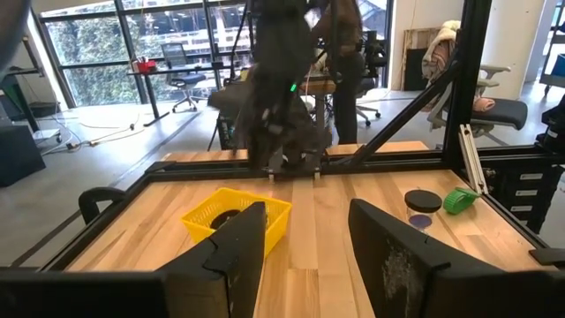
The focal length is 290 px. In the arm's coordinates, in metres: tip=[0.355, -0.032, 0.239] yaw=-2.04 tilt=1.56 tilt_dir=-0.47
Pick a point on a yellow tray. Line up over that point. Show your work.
Yellow tray: at (228, 199)
Spot straight below the gripper: below the picture
Gap right in the picture ≈ -0.130 m
Gap up in the picture ≈ 0.378 m
Picture right, in the arm's axes = (cos(yaw), sin(yaw)) = (cos(-2.04), sin(-2.04)) = (-0.452, -0.892)
Picture up, in the arm's axes = (-sin(yaw), cos(yaw)) = (0.892, -0.452)
Move = gap right * picture right + gap up * picture up = -0.130 * (-0.452, -0.892) + 0.378 * (0.892, -0.452) = (0.396, -0.055) m
Target = tip + move = (0.355, -0.032) + (0.396, -0.055) = (0.751, -0.087) m
Distance to move = sqrt(0.396^2 + (-0.055)^2) = 0.400 m
Lined up already (within 0.02 m)? 0.400 >= 0.02, so no
